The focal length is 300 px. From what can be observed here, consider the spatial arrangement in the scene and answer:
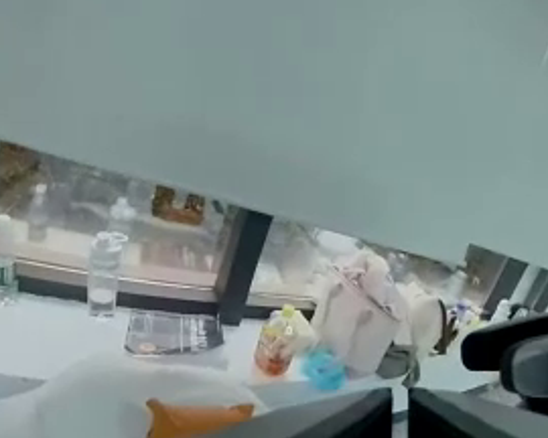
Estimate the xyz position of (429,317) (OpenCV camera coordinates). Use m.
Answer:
(0.546, 0.368, 0.983)

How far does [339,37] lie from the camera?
754mm

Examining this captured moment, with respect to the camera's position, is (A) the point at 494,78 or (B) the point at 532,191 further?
(B) the point at 532,191

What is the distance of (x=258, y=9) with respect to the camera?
70.3 cm

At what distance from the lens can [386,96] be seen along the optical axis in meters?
0.83

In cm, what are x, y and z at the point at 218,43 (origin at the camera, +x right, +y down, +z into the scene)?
(-15.2, -40.6, 71.7)

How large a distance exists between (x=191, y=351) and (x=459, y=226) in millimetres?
1039

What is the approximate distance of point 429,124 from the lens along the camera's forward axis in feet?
2.93

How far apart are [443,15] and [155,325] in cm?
124.4

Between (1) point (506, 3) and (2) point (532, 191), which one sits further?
(2) point (532, 191)

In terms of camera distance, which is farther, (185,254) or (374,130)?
(185,254)

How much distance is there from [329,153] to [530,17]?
1032 millimetres

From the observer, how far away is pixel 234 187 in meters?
0.83

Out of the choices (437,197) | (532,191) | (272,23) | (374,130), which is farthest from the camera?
(532,191)

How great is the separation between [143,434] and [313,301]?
78.7 centimetres

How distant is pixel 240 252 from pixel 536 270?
95.70 inches

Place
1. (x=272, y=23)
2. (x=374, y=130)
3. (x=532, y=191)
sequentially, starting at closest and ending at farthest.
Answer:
(x=272, y=23) < (x=374, y=130) < (x=532, y=191)

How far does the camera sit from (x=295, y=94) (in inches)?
30.96

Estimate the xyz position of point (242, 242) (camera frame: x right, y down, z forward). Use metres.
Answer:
(-0.091, 0.066, 0.926)

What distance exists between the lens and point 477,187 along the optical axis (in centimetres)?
102.9

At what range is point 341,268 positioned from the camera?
1.07 m

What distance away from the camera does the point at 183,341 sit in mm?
823

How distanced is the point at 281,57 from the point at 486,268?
1.79 meters
